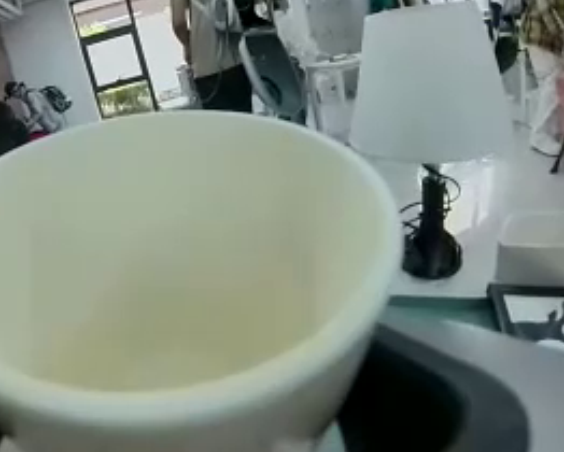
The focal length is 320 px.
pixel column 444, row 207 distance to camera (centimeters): 48.3
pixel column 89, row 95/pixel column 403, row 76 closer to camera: pixel column 403, row 76
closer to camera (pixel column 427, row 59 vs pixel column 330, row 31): pixel column 427, row 59
